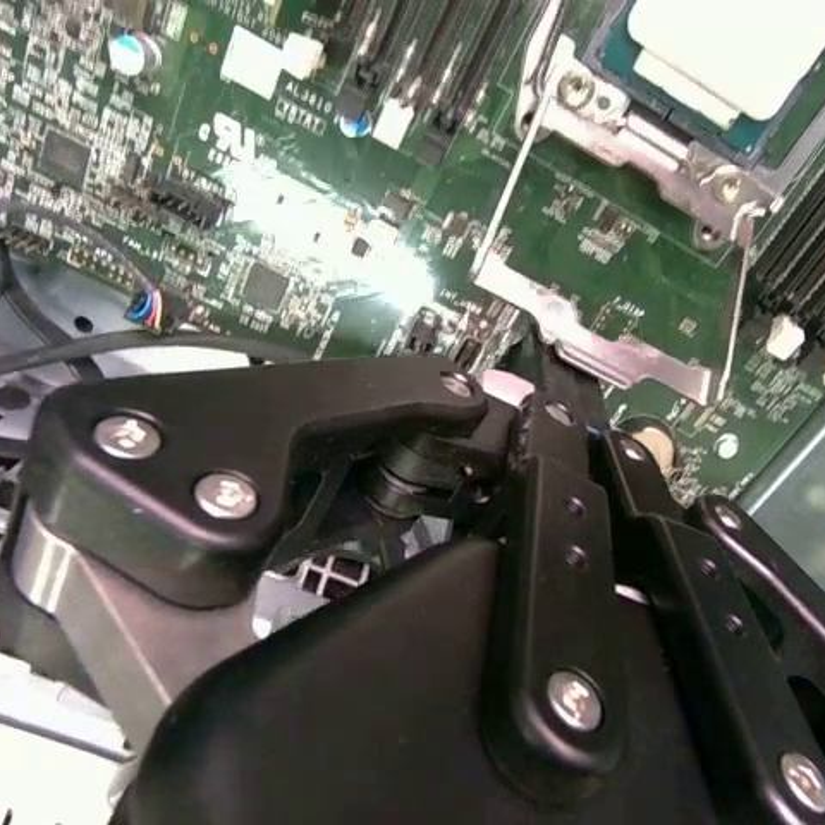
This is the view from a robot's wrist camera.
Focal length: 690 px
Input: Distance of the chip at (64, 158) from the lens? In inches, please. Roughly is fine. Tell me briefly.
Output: The camera is separated from the chip at (64, 158) by 7in.
